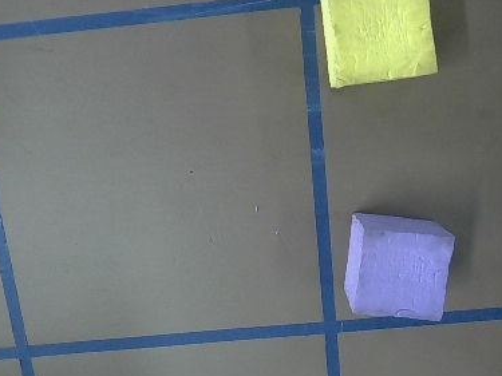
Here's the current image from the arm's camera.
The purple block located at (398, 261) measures 69 millimeters across.
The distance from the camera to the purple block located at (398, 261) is 411 millimeters.
